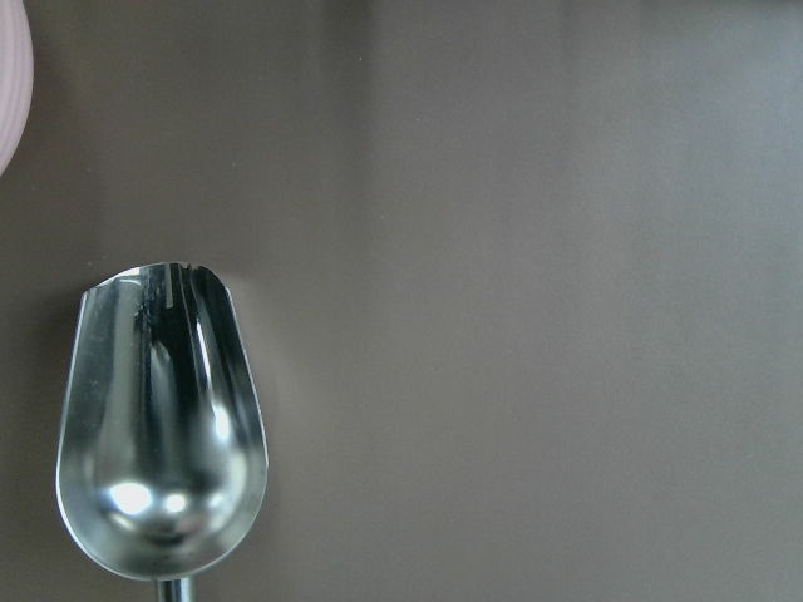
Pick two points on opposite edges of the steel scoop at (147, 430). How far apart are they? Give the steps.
Actual size ≈ 9.6 cm
Endpoints: (61, 423), (265, 440)
Size in the image = √((265 − 61)² + (440 − 423)²) = 205 px
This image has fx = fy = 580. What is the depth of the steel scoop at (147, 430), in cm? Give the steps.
Distance from the camera = focal length × actual size ÷ size in the image = 580 × 9.6 ÷ 205 = 27.2 cm
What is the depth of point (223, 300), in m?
0.29
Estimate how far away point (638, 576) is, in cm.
33.4
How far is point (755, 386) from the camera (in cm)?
32.6
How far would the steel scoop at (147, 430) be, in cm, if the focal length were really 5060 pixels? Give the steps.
Distance from the camera = focal length × actual size ÷ size in the image = 5060 × 9.6 ÷ 205 = 237.0 cm
